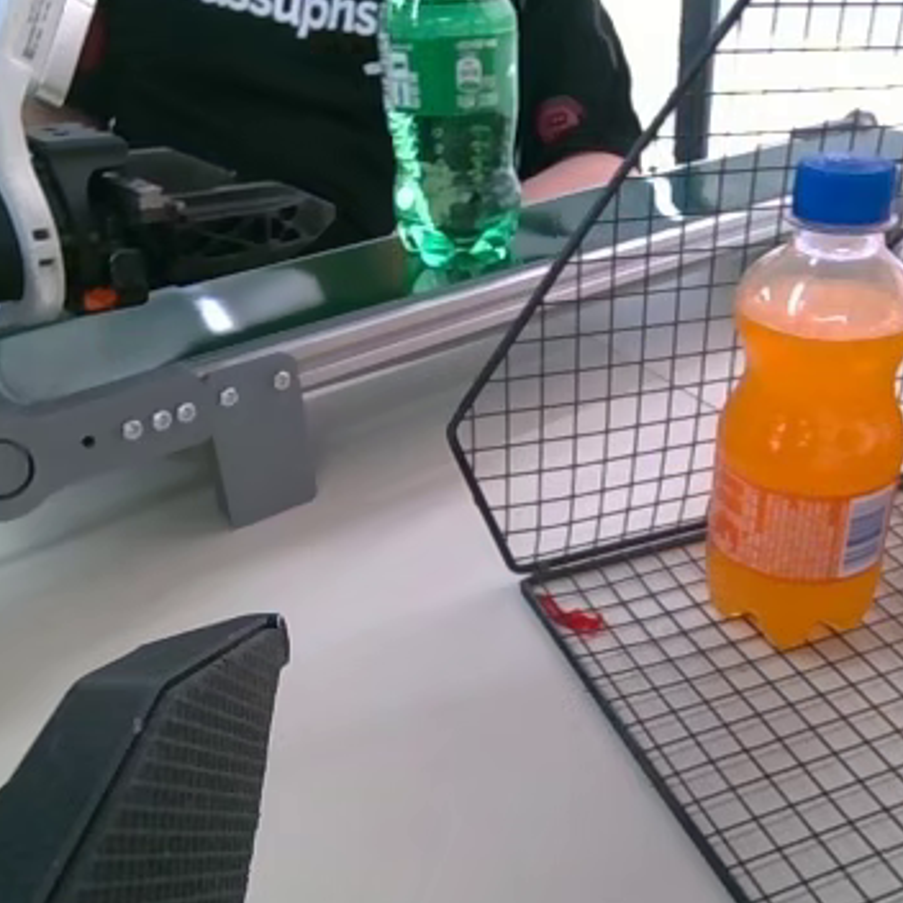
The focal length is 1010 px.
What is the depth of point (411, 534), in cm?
42.6
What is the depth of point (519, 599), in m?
0.389
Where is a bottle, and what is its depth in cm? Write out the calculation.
Location: (809, 434)
Edges: (782, 647), (850, 157)
Apparent size = sqrt((850 - 782)**2 + (647 - 157)**2) = 495 px
Actual size ~ 16.0 cm
Distance = focal length * actual size / apparent size = 1010 * 16.0 / 495 = 32.6 cm
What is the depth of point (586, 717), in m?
0.335
